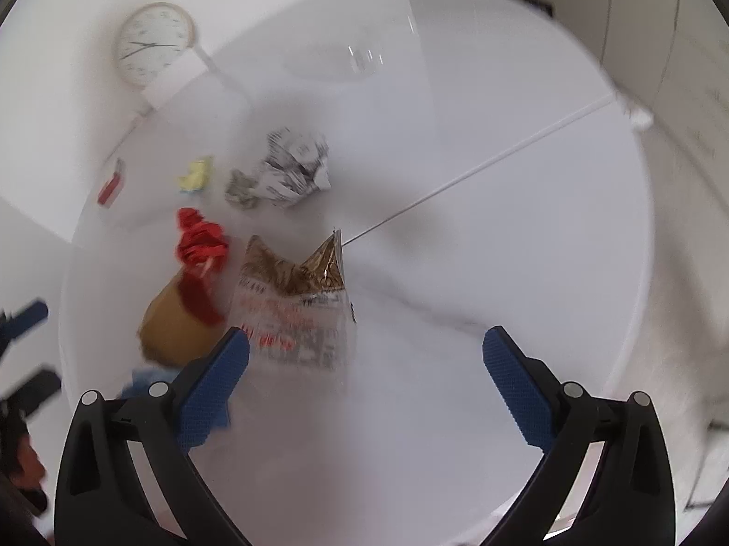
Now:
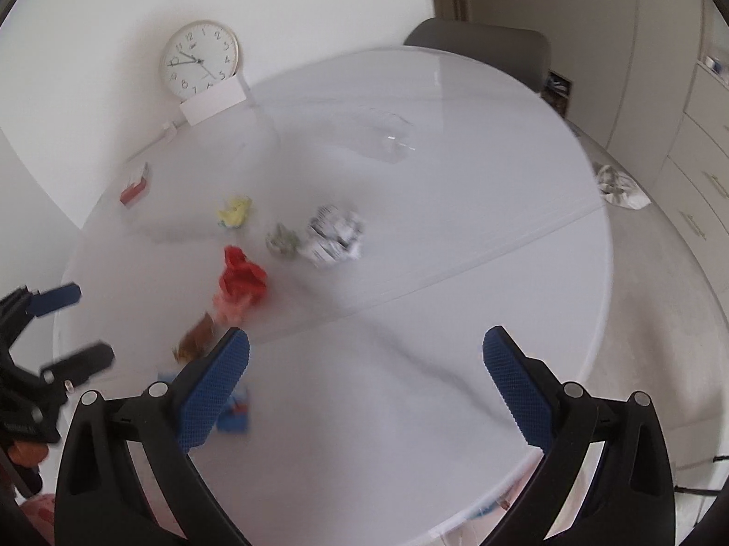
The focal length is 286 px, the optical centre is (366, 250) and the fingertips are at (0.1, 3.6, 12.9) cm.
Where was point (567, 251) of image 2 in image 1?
[581, 150]
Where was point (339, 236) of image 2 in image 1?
[298, 164]
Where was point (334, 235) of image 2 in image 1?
[292, 163]
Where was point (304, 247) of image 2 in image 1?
[257, 185]
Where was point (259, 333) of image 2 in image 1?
[226, 298]
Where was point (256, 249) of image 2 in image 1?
[216, 206]
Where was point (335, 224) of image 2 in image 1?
[289, 150]
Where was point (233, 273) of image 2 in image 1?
[189, 238]
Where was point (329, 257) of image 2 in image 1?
[291, 192]
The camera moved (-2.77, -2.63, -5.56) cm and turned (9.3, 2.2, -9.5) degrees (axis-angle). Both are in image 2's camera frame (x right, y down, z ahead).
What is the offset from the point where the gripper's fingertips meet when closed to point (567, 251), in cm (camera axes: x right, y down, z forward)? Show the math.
In image 1: (581, 150)
Lens distortion: too large to triangulate
Estimated depth ≈ 24.7 cm
Right of the camera ≈ 21.3 cm
Down from the camera ≈ 0.2 cm
Offset = (right, down, depth) - fingertips = (21.3, 0.2, 24.7) - (0.1, 3.6, 12.9) = (21.2, -3.4, 11.8) cm
Between the fingers? no
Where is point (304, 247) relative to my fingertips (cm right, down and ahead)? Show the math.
In image 1: (257, 185)
Lens distortion: too large to triangulate
Estimated depth ≈ 28.1 cm
Right of the camera = (x - centre x) × depth / focal length = (304 - 366) × 28.1 / 286 = -6.1 cm
Down from the camera = (y - centre y) × depth / focal length = (247 - 250) × 28.1 / 286 = -0.3 cm
Offset = (right, down, depth) - fingertips = (-6.1, -0.3, 28.1) - (0.1, 3.6, 12.9) = (-6.2, -3.9, 15.2) cm
Between the fingers? no
